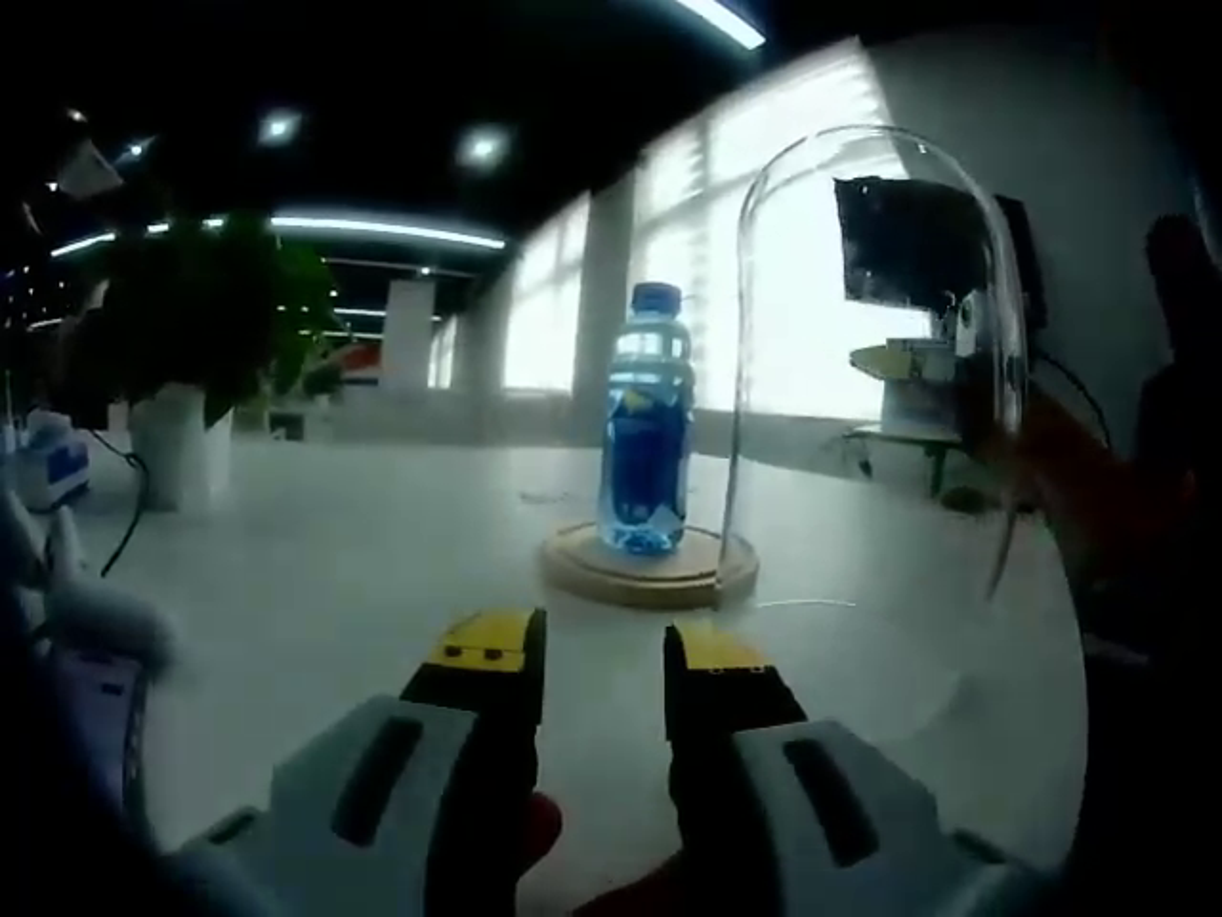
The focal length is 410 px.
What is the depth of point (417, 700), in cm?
6.3
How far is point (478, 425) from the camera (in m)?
1.16
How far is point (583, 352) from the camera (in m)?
3.06
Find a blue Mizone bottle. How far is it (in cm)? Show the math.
Position in the image: (646, 438)
Edge pixels: (608, 416), (690, 421)
Size in the image = √((690 - 608)² + (421 - 416)²) = 82 px
Actual size ≈ 6.2 cm
Depth = focal length · actual size / size in the image = 410 · 6.2 / 82 = 31.0 cm
